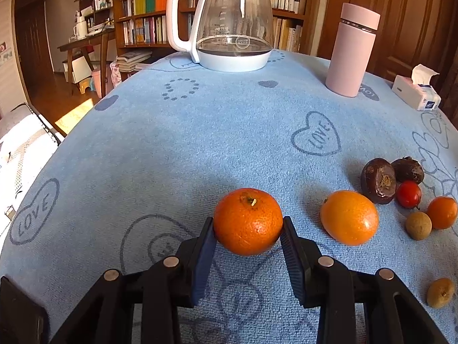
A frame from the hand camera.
(1) How far away does the blue towel cloth sit from the point where this was shot?
Solution: ~18.2 cm
(2) between the mandarin and the cherry tomato which is further from camera
Solution: The cherry tomato
(3) Compute the depth of the brownish longan-like fruit in camera coordinates.
Solution: ~12.7 cm
(4) Measured side to side, is the mandarin larger than 7 cm?
Solution: No
